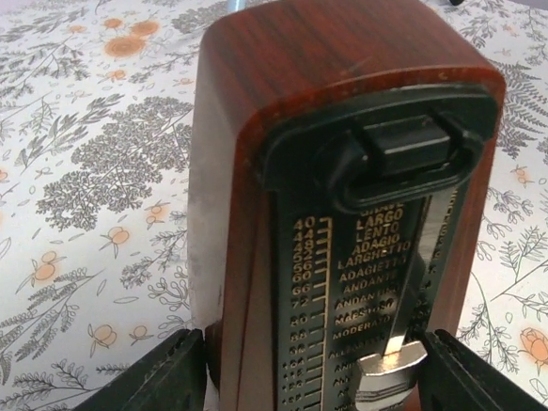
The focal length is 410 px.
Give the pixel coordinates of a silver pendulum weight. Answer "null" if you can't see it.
(390,371)
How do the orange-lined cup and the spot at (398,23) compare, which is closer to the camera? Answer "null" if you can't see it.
null
